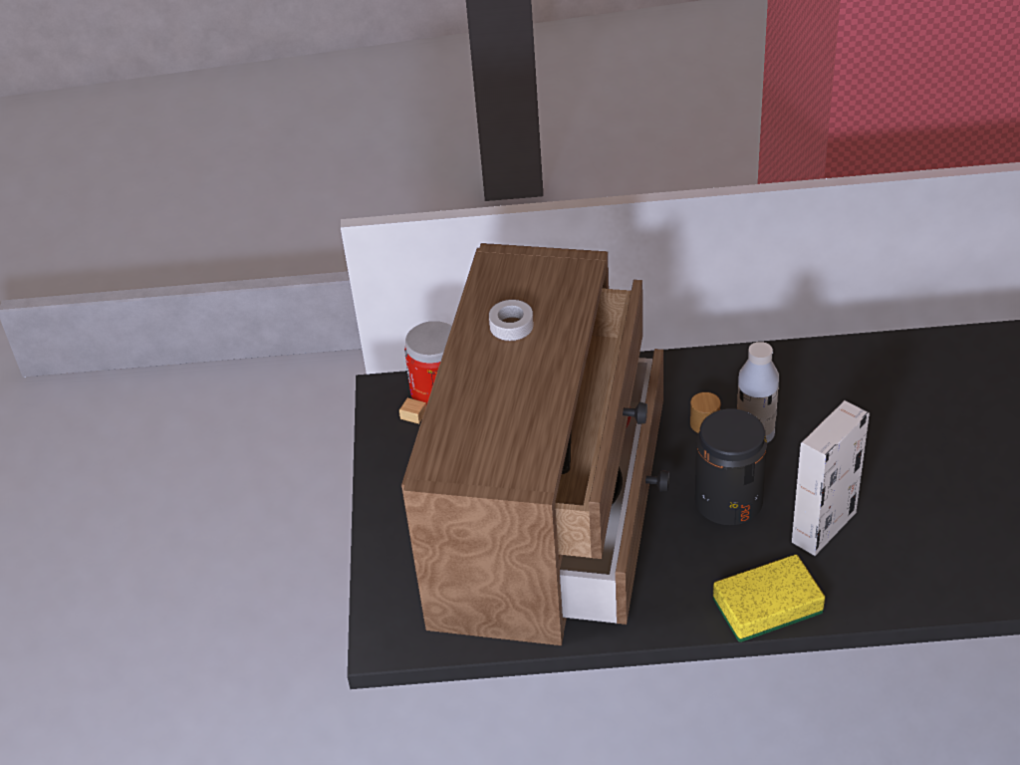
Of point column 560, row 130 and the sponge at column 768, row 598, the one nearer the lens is the sponge at column 768, row 598.
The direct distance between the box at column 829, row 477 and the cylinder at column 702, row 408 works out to 27 centimeters.
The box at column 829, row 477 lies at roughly 185 centimeters from the camera.
